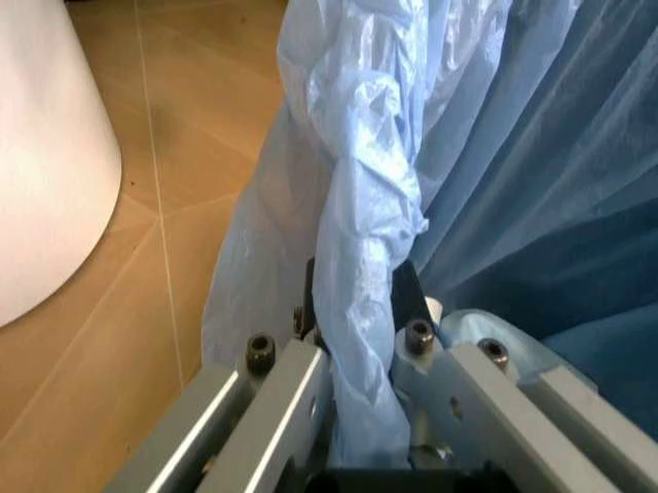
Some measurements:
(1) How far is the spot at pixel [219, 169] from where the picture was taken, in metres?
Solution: approx. 0.537m
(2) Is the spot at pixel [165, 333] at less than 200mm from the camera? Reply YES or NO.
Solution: NO
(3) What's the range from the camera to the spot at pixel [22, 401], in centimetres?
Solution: approx. 37.4cm
